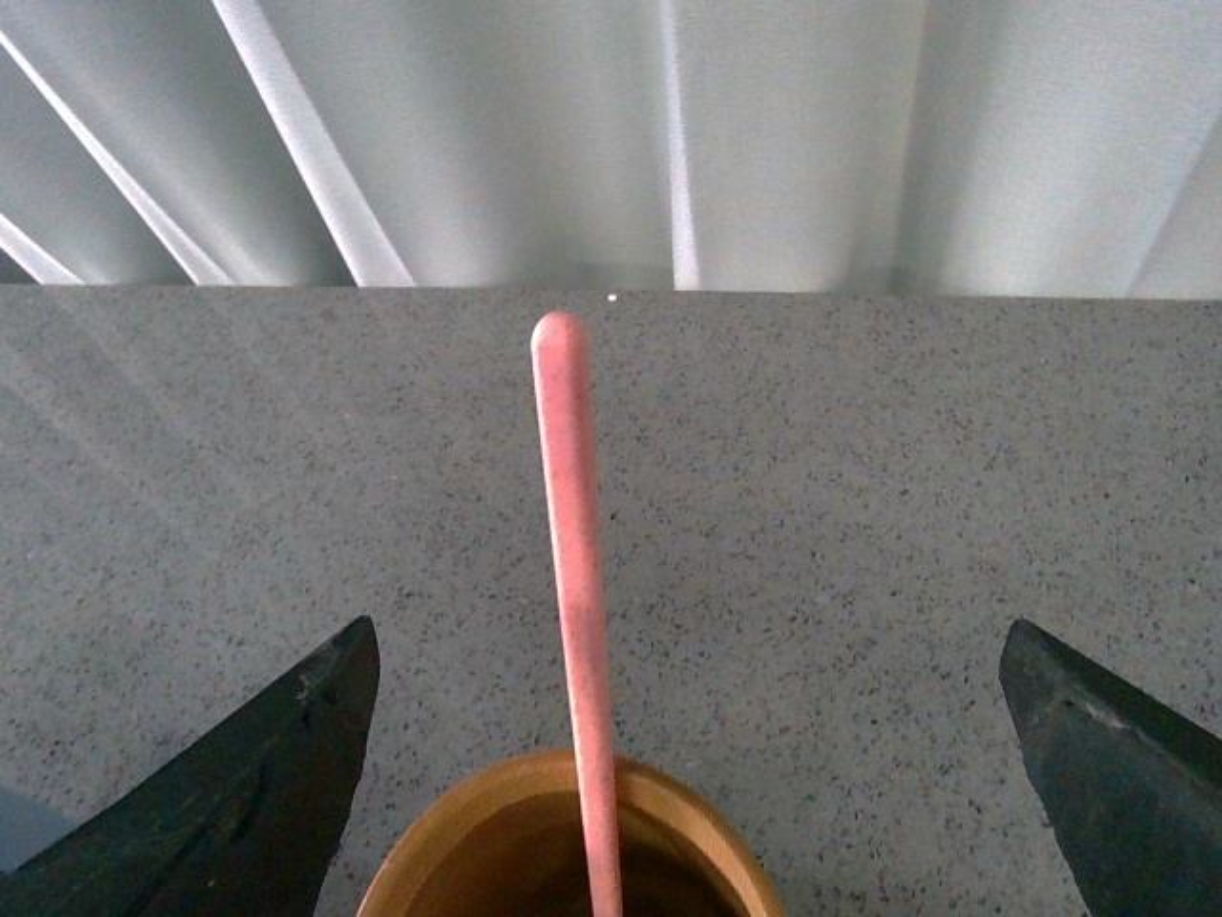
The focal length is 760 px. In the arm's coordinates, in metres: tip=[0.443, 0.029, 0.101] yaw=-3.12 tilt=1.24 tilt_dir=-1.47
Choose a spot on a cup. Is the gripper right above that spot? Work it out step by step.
Cup: pixel (499, 849)
Going straight down, the gripper lands at: (709, 782)
Gap right in the picture ≈ -0.045 m
Gap up in the picture ≈ -0.006 m
Picture right, in the arm's axes = (cos(yaw), sin(yaw)) = (cos(-3.12), sin(-3.12)) = (-1.000, -0.022)
Picture up, in the arm's axes = (-sin(yaw), cos(yaw)) = (0.022, -1.000)
Move = gap right × picture right + gap up × picture up = -0.045 × (-1.000, -0.022) + (-0.006) × (0.022, -1.000) = (0.045, 0.007) m
Target = tip + move = (0.443, 0.029) + (0.045, 0.007) = (0.488, 0.036) m
Distance to move = √(0.045² + 0.007²) = 0.046 m
Lined up (within 0.02 m)? 0.046 ≥ 0.02, so no
